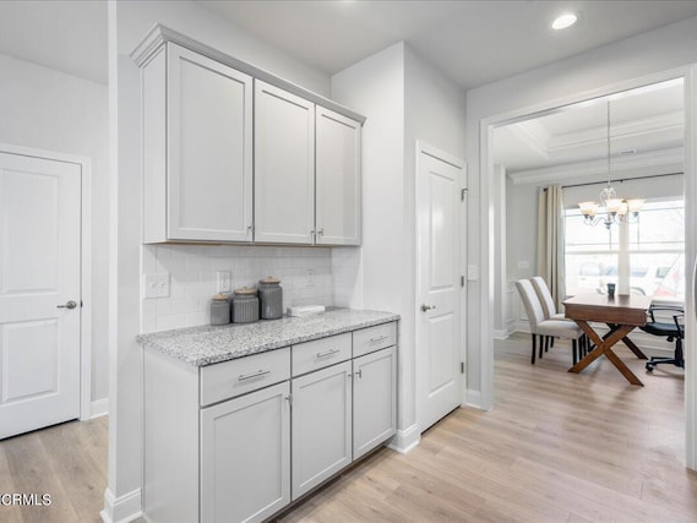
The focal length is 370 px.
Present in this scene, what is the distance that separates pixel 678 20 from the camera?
2.43 meters

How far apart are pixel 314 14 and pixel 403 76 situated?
27.8 inches

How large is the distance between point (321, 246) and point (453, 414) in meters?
1.81

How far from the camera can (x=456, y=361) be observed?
318 cm

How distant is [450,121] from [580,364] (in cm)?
311

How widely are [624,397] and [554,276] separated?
9.29 ft

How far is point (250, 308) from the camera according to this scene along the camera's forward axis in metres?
2.23

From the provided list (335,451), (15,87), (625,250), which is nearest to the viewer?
(335,451)

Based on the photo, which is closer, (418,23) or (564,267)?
(418,23)

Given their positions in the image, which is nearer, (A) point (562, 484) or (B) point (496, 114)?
(A) point (562, 484)

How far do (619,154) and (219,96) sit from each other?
5.67 meters

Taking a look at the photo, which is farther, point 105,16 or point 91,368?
point 91,368

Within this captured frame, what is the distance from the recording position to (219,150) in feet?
6.26

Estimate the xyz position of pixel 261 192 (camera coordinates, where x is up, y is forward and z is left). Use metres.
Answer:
(0.40, 2.11, 0.50)

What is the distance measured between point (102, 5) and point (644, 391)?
17.7 ft

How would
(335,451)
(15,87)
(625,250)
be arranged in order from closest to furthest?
(335,451)
(15,87)
(625,250)

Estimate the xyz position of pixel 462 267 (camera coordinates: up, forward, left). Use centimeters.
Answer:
(-5, 325, -98)

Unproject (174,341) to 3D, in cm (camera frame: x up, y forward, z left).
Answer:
(-38, 174, 83)

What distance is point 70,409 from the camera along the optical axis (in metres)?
2.88

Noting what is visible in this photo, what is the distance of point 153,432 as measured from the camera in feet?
5.80

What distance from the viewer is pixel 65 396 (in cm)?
286

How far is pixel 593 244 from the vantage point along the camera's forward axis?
19.7ft

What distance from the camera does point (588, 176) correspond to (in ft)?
19.5
